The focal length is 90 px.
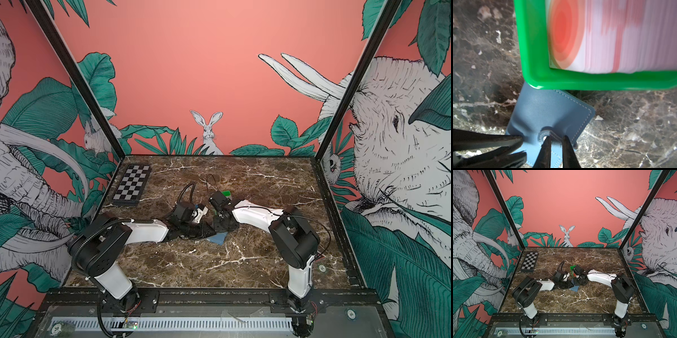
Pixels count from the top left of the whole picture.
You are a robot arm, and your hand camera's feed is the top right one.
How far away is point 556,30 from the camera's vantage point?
7.3 centimetres

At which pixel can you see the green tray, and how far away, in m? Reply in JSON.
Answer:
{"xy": [533, 43], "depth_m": 0.066}

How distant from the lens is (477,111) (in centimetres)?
12.0

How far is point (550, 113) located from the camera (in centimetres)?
9.4

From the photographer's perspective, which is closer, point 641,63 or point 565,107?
point 641,63

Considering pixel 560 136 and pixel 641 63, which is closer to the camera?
pixel 641 63

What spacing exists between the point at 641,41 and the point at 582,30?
0.028 meters

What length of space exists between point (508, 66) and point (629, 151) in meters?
0.170

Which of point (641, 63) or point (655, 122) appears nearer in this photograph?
point (641, 63)

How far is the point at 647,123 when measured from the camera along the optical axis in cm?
10.9

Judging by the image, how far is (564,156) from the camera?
69 millimetres

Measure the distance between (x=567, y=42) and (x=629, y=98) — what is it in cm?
8.5

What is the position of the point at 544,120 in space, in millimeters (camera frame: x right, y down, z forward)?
(-22, 36, 96)

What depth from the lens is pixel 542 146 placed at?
0.074 metres

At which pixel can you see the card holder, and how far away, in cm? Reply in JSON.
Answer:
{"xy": [549, 110], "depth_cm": 9.4}

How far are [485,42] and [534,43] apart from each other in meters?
0.077

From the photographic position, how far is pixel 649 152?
0.116m

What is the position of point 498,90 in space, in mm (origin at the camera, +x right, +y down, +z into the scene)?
(-85, 8, 111)

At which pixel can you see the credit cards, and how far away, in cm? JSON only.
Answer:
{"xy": [612, 36], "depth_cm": 5.0}

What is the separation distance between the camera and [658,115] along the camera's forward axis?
10.6 centimetres
